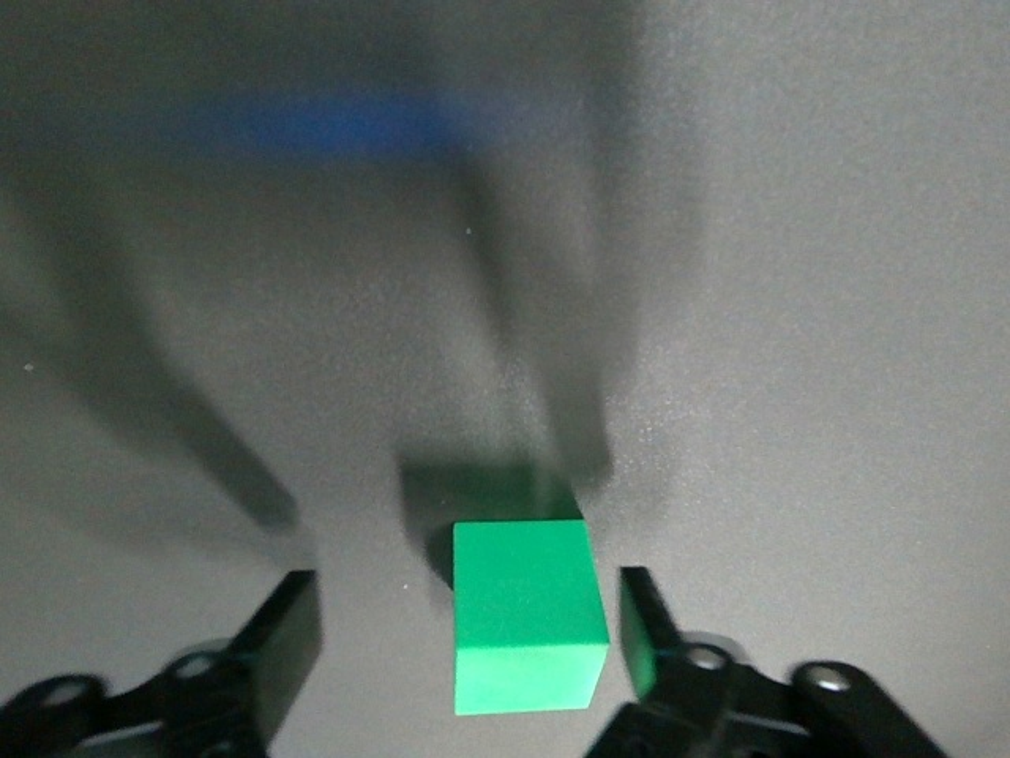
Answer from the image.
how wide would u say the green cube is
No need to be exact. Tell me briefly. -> 3 cm wide.
